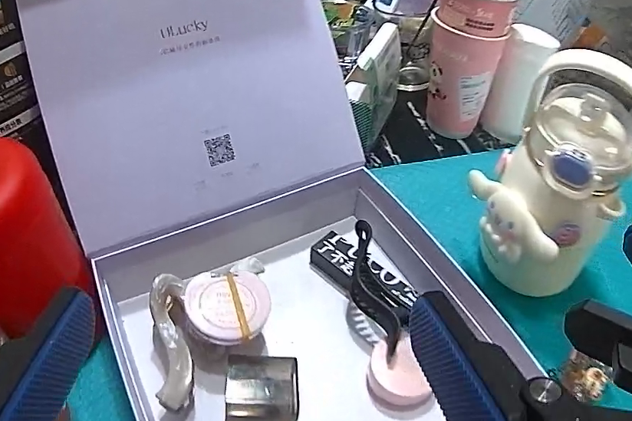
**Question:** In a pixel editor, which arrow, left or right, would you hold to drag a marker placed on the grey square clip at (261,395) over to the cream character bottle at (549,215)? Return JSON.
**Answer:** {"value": "right"}

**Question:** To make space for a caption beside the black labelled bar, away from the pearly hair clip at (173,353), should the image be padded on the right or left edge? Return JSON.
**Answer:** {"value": "right"}

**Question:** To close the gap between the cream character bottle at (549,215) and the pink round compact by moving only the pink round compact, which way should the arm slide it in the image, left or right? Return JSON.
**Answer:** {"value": "right"}

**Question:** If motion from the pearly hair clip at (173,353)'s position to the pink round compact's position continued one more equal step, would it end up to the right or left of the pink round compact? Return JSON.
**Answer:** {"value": "right"}

